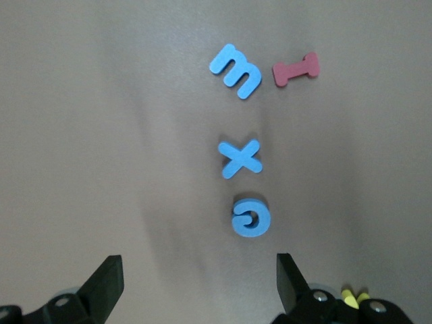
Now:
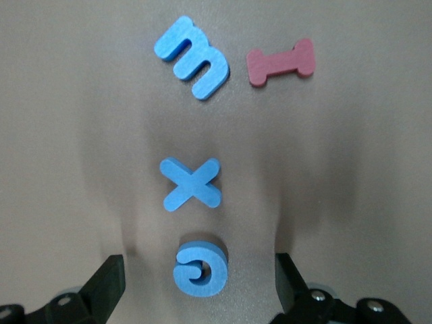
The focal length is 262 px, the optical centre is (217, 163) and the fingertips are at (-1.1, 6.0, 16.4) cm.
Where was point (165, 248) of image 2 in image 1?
[225, 205]
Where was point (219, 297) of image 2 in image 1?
[265, 236]
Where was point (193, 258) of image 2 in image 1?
[245, 209]
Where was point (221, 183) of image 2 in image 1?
[261, 155]
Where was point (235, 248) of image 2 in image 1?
[274, 200]
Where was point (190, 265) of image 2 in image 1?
[244, 215]
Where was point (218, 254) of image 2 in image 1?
[263, 205]
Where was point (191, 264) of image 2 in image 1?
[244, 214]
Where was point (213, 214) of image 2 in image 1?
[257, 178]
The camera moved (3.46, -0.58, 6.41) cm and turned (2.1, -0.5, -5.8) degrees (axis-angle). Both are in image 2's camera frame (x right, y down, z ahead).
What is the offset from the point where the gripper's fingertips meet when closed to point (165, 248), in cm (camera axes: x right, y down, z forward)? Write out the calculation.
In image 1: (225, 205)
Lens distortion: small
With the camera's turn undone = (225, 205) rotated by (-2.1, 0.5, 5.8) degrees = (223, 216)
Shift in x = 223 - 165 = 58 px
Pixels from centre = 223 - 217 = 6 px
Depth = (focal length · move right - pixels from centre · move ahead) / shift = (262 · 3.46 - 6 · 6.41) / 58 = (906.52 - 38.46) / 58 = 868.06 / 58 = 15.0 cm
Right of the camera = (x - centre x) · depth / focal length = (165 - 217) · 15.0 / 262 = -3.0 cm
Down from the camera = (y - centre y) · depth / focal length = (248 - 163) · 15.0 / 262 = 4.9 cm
Offset = (right, down, depth) - fingertips = (-3.0, 4.9, 15.0) - (-1.1, 6.0, 16.4) = (-1.9, -1.1, -1.4) cm
Between the fingers? maybe
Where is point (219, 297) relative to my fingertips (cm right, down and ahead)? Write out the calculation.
In image 1: (265, 236)
Lens distortion: small
With the camera's turn undone = (265, 236) rotated by (-2.1, 0.5, 5.8) degrees = (260, 251)
Shift in y = 251 - 297 = -46 px
Pixels from centre = 251 - 163 = 88 px
Depth = (focal length · move down - pixels from centre · move ahead) / shift = (262 · (-0.58) - 88 · 6.41) / (-46) = (-151.96 - 564.08) / (-46) = -716.04 / (-46) = 15.6 cm
Right of the camera = (x - centre x) · depth / focal length = (219 - 217) · 15.6 / 262 = 0.1 cm
Down from the camera = (y - centre y) · depth / focal length = (297 - 163) · 15.6 / 262 = 8.0 cm
Offset = (right, down, depth) - fingertips = (0.1, 8.0, 15.6) - (-1.1, 6.0, 16.4) = (1.2, 2.0, -0.8) cm
Between the fingers? no
